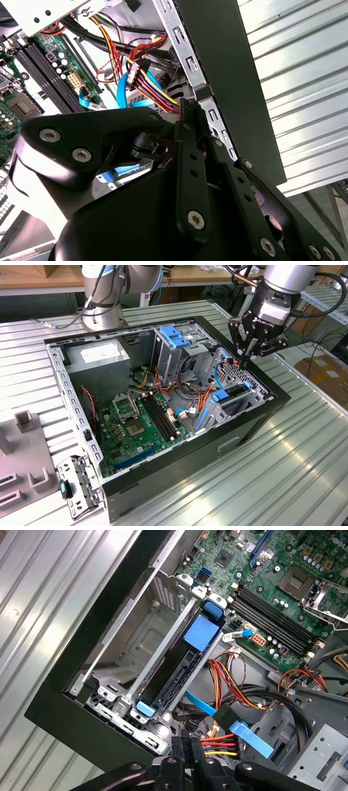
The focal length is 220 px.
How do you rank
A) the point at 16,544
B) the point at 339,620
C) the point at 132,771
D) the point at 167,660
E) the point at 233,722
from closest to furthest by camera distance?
the point at 132,771, the point at 233,722, the point at 167,660, the point at 339,620, the point at 16,544

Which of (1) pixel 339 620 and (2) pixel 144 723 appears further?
(1) pixel 339 620

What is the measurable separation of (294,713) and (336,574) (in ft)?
0.74

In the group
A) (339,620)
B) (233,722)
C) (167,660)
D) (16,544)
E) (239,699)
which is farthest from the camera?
(16,544)

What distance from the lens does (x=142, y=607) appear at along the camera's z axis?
0.970 feet

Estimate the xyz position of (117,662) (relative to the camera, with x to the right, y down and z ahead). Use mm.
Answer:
(-90, -1, 343)

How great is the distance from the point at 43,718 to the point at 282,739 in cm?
32.7

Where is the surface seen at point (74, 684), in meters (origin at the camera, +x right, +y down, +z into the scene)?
(-0.086, 0.018, 0.183)

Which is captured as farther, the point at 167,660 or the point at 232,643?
the point at 232,643

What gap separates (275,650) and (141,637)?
209mm

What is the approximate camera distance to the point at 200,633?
0.19m

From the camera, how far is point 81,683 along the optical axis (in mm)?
183

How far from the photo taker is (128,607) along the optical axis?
18.0 cm

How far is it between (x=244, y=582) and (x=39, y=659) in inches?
13.85

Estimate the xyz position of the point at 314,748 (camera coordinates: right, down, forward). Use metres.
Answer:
(0.122, 0.075, 0.185)

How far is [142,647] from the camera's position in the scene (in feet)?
1.14

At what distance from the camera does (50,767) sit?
362 millimetres

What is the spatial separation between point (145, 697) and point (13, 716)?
0.991 feet

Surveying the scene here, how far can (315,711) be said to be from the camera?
254 mm

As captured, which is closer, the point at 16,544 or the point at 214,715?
the point at 214,715

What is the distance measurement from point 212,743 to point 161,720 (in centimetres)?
7.9

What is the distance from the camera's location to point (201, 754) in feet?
0.40

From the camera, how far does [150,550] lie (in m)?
0.17
